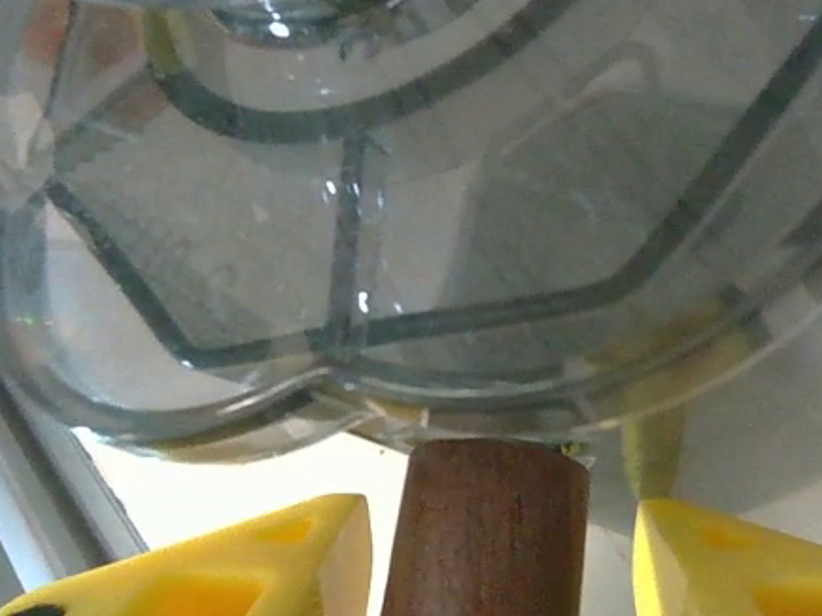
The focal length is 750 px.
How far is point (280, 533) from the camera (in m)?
0.080
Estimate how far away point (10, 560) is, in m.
0.188
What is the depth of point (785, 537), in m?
0.078
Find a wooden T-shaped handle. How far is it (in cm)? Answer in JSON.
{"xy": [482, 599], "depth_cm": 7.2}
